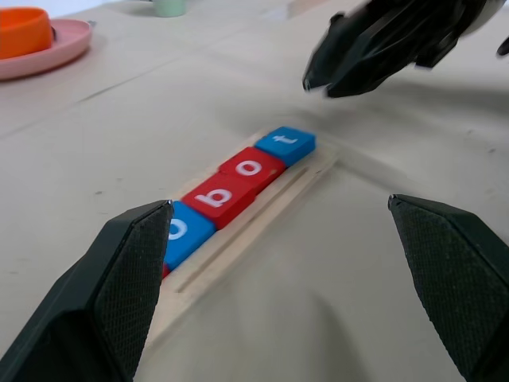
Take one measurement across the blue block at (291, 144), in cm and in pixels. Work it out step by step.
True span: about 2.9 cm
Edge pixels: (271, 133), (307, 154)
Apparent span = sqrt((307 - 271)^2 + (154 - 133)^2) = 42 px
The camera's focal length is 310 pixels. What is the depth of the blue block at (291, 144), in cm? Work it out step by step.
Depth = focal length * true span / apparent span = 310 * 2.9 / 42 = 21.4 cm
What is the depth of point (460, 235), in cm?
6.9
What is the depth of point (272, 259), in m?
0.153
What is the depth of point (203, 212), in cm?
16.3
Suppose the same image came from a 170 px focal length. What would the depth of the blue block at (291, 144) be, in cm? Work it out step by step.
Depth = focal length * true span / apparent span = 170 * 2.9 / 42 = 11.7 cm
